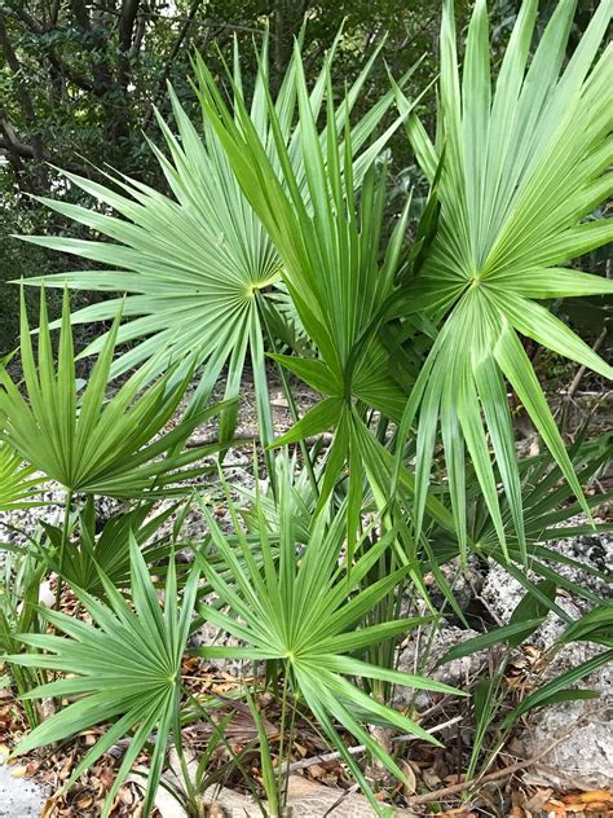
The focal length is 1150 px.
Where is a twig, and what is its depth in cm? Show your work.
Location: (362, 747)
Opposite edges: (289, 768), (461, 720)
Apparent size = √((461 − 289)² + (768 − 720)²) = 179 px
Actual size ≈ 27.0 cm
Depth = focal length × actual size ÷ apparent size = 1150 × 27.0 ÷ 179 = 173.5 cm
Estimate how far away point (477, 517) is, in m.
1.78
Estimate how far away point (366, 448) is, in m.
1.49
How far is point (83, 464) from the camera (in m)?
1.62
